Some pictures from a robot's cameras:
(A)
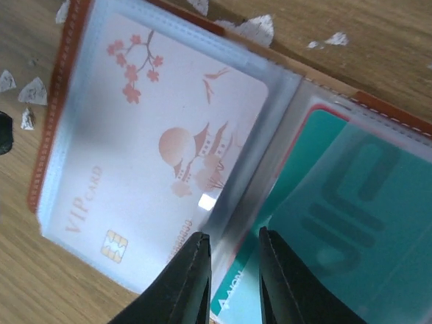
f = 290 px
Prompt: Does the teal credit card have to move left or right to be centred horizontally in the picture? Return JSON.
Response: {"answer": "left"}

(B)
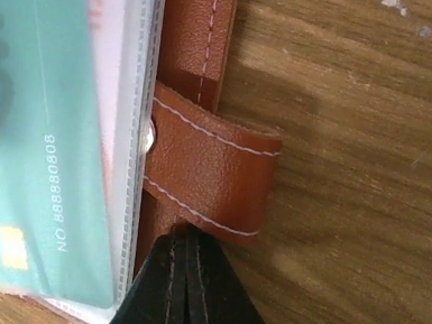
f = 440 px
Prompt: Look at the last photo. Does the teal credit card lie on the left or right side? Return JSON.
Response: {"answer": "left"}

